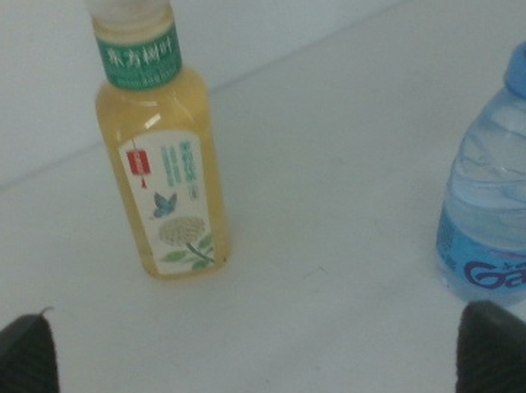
Prompt: Distance from the jaw tips to the tea bottle at (160, 145) along the approach axis? [centimetres] Leave out the unit.
Response: 22.8

Prompt: For the tea bottle at (160, 145), what's the left/right correction for the gripper? [centimetres] Leave out the unit. Use signs: + is right.
Response: -4.3

